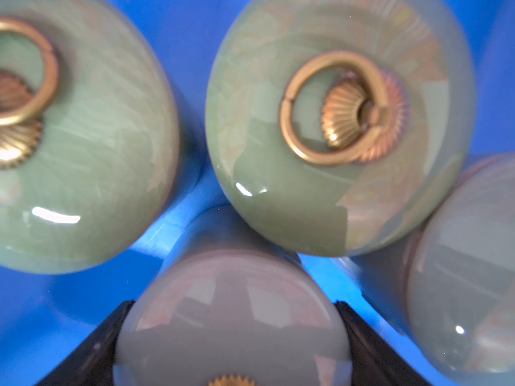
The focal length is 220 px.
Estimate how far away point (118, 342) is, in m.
0.068
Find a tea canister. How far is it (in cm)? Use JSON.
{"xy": [341, 109], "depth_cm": 5.3}
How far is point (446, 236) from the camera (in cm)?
6.2
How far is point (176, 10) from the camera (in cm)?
13.6
